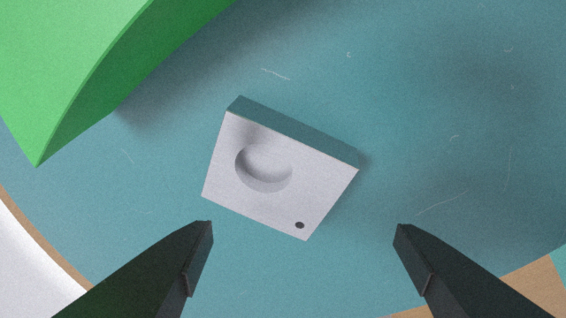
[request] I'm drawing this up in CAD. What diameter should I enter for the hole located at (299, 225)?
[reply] 0.5 centimetres
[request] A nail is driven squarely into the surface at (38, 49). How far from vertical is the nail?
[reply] 0 deg
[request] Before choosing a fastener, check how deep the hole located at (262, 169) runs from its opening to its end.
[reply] 0.9 centimetres
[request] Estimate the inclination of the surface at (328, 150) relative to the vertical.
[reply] 1 deg
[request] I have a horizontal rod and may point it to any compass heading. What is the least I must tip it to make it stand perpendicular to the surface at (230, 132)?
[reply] 90 deg
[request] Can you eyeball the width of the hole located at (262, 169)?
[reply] 2.8 centimetres
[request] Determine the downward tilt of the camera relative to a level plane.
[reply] 56 deg
